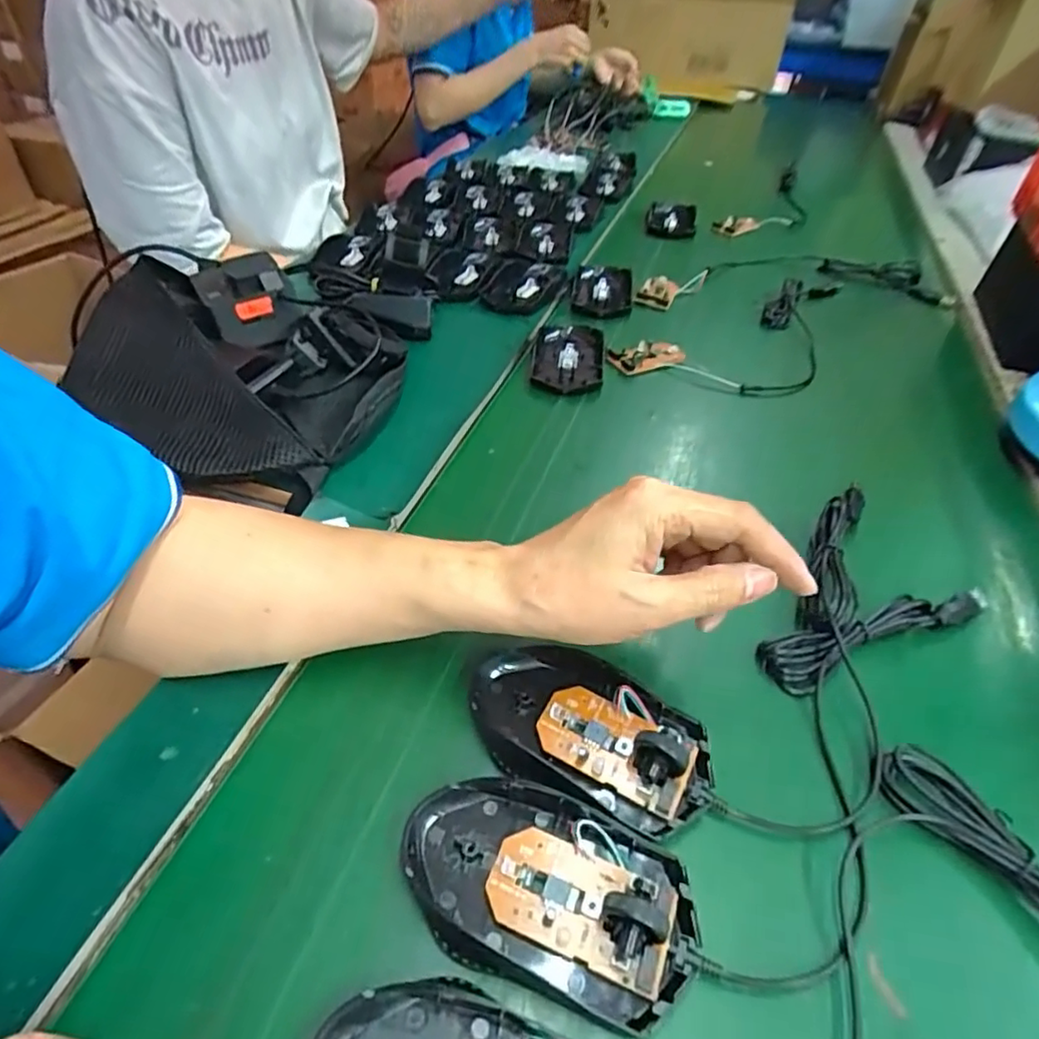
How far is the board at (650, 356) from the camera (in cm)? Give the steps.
Opposite edges: (612, 366), (680, 348)
Physical size ≈ 6.3 cm
Size in pixels = √((680 - 612)² + (366 - 348)²) = 70 px
Focal length ≈ 620 px
Depth = focal length × physical size / size in pixels = 620 × 6.3 / 70 = 55.8 cm
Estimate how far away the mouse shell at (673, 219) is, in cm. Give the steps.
Opposite edges: (644, 221), (696, 221)
Physical size ≈ 6.7 cm
Size in pixels = 696 - 644 = 52 px
Depth = focal length × physical size / size in pixels = 620 × 6.7 / 52 = 79.9 cm
